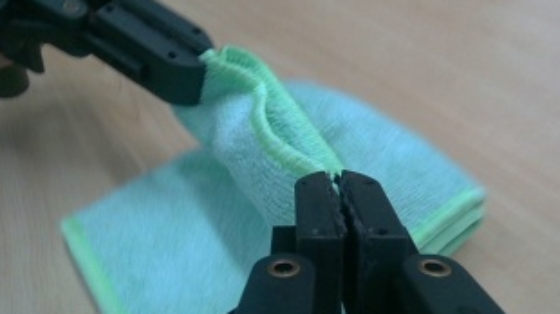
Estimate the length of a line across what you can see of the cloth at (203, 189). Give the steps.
Real size ≈ 15.1 cm
Opposite edges: (63, 232), (406, 129)
Apparent size = sqrt((406 - 63)^2 + (232 - 129)^2) = 358 px
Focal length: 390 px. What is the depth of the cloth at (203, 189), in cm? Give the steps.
Depth = focal length * real size / apparent size = 390 * 15.1 / 358 = 16.4 cm
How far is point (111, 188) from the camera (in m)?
0.195
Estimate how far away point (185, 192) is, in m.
0.176
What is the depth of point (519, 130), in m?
0.199
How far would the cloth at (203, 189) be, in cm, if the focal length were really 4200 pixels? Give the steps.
Depth = focal length * real size / apparent size = 4200 * 15.1 / 358 = 177.2 cm
